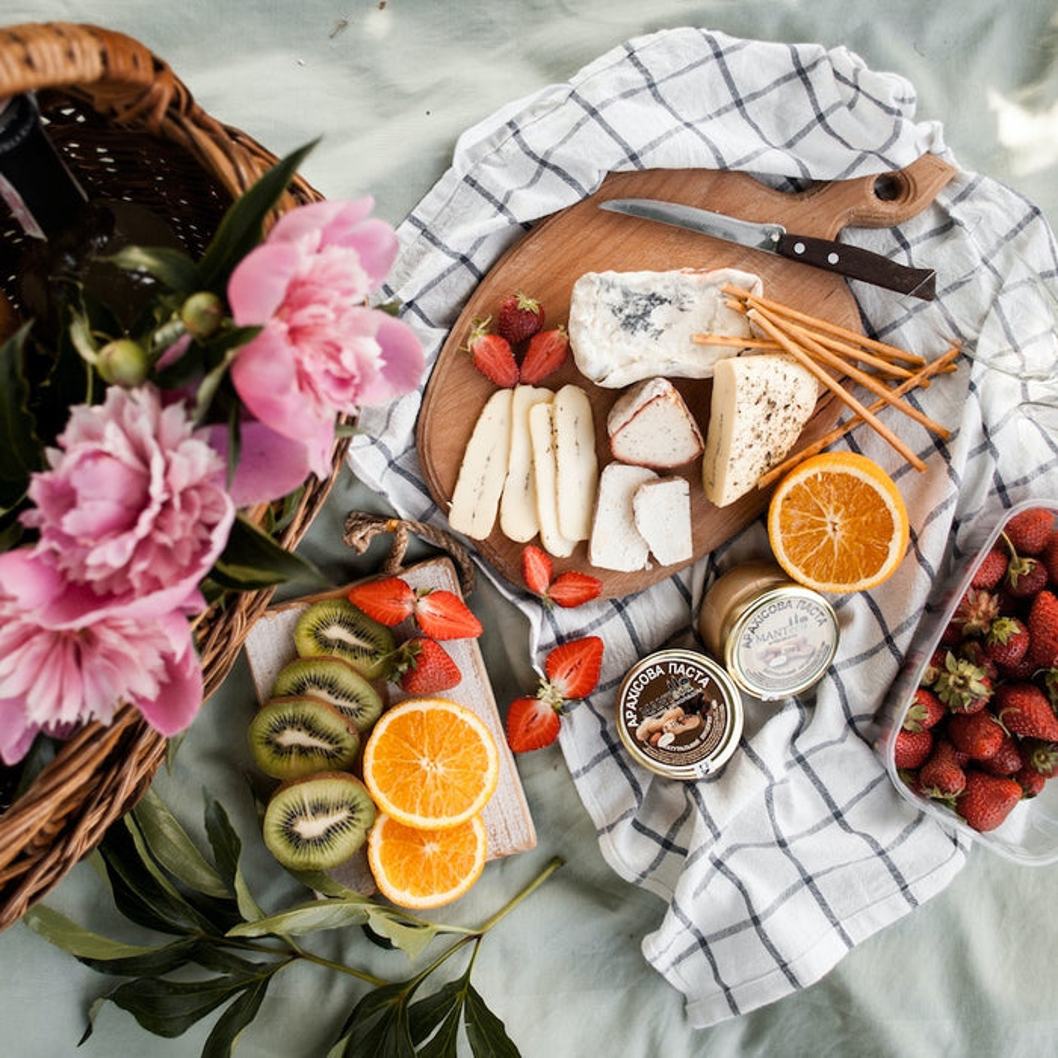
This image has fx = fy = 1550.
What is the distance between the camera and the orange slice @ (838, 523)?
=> 87.4 cm.
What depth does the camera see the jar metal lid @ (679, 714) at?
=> 89.1 cm.
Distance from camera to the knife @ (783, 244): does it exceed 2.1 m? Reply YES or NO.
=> NO.
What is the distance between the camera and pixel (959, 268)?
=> 89.6 cm.
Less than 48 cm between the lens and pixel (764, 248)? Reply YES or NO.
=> NO.
